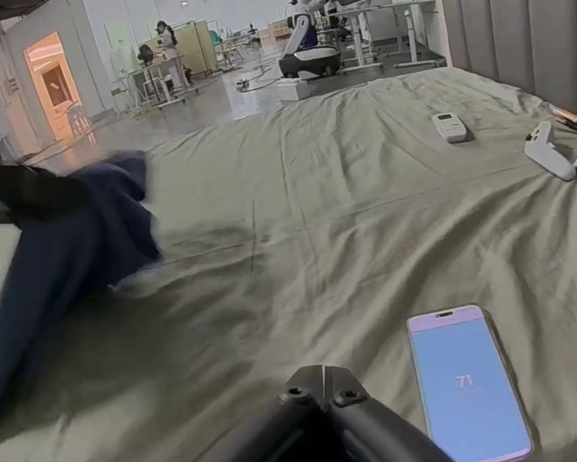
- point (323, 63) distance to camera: 376.3 centimetres
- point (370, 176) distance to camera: 56.2 centimetres
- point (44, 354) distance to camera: 39.9 centimetres
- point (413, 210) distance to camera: 45.1 centimetres
